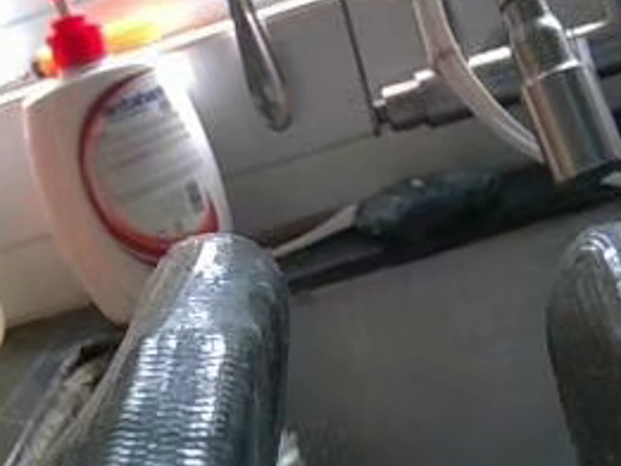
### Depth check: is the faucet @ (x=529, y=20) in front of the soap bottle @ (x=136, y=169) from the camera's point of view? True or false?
true

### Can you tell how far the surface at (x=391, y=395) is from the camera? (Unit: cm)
~50 centimeters

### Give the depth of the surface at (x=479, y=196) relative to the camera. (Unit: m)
~0.48 meters

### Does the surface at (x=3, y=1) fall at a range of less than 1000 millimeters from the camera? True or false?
true

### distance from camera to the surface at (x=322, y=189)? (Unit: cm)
~53 centimeters

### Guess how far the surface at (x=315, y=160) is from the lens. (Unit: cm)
~53 centimeters

